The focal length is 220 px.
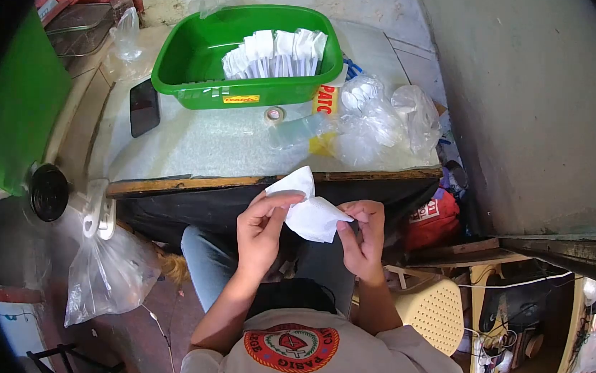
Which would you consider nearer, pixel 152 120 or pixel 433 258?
pixel 152 120

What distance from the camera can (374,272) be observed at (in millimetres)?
288

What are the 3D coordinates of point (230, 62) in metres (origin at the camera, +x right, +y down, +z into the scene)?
(-0.161, -0.285, 0.435)

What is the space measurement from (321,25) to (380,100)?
0.236 metres

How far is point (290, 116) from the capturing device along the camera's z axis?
469 millimetres

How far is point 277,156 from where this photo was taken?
43.6 centimetres

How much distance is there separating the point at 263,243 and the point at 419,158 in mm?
410

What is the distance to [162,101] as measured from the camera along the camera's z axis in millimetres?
443

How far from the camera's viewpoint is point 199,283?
548 millimetres

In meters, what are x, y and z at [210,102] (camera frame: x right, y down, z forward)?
(-0.180, -0.170, 0.400)

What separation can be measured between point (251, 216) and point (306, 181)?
84 mm

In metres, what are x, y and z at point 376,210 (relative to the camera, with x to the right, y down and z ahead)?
(0.098, 0.029, 0.262)

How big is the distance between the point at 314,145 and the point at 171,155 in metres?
0.304

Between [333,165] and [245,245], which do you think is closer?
[245,245]

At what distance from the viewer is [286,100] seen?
462 mm

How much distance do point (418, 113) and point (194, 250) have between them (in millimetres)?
717

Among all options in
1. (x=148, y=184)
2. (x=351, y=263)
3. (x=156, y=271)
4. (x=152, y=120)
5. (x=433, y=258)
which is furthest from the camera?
(x=433, y=258)

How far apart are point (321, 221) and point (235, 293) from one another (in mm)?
163

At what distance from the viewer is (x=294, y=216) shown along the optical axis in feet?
0.955

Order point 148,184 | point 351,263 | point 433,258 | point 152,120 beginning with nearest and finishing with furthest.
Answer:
point 351,263, point 148,184, point 152,120, point 433,258

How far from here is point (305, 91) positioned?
0.450m

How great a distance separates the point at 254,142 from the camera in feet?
1.446
